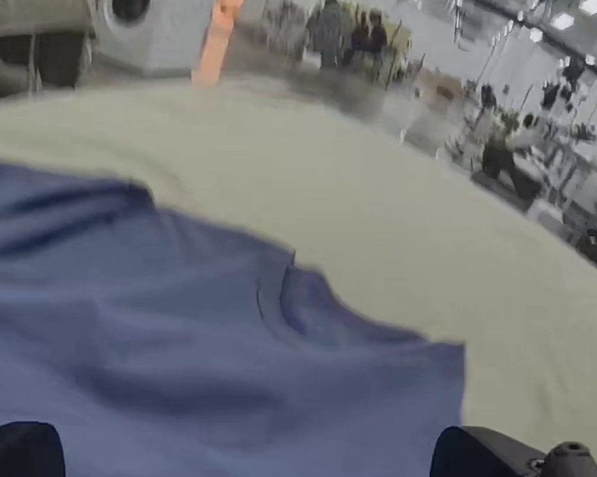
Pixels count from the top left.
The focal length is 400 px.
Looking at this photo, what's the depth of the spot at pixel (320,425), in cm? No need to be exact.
Approx. 21 centimetres.
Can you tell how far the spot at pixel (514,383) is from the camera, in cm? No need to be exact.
Approx. 32 centimetres.
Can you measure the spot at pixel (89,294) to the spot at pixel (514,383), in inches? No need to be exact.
Approx. 14 inches.
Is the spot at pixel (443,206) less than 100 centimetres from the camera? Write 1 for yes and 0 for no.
1
